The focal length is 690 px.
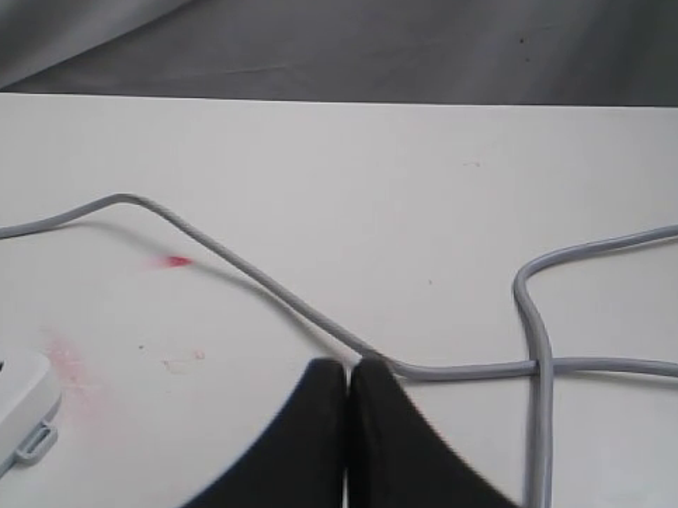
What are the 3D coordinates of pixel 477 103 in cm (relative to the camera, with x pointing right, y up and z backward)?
(25.5, 27.7, -126.9)

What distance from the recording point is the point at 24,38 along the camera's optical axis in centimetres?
122.4

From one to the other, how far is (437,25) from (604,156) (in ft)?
2.373

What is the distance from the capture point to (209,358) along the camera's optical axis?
1.244 ft

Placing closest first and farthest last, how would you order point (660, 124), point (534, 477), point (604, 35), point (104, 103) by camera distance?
point (534, 477) → point (660, 124) → point (104, 103) → point (604, 35)

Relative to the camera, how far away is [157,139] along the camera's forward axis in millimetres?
616

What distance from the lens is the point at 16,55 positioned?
4.070ft

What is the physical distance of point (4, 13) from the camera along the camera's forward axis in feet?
3.906

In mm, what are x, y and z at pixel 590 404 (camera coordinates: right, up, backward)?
(124, -74, -344)

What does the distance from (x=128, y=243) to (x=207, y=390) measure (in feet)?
0.528

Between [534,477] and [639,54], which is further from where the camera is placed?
[639,54]

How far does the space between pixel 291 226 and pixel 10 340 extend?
191 millimetres

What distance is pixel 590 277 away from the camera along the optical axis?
429 mm

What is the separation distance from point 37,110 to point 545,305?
1.721ft

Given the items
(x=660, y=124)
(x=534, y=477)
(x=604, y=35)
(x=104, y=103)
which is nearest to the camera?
(x=534, y=477)

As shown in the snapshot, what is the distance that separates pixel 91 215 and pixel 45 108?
0.765 feet

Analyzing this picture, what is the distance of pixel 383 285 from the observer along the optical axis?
428 mm

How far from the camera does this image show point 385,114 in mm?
648

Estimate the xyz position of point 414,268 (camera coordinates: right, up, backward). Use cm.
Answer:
(4.9, -0.9, -44.2)

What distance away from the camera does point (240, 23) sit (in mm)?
1212

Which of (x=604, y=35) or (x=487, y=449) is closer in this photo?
(x=487, y=449)

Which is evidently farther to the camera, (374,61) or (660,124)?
(374,61)

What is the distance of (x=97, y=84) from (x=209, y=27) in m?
0.242
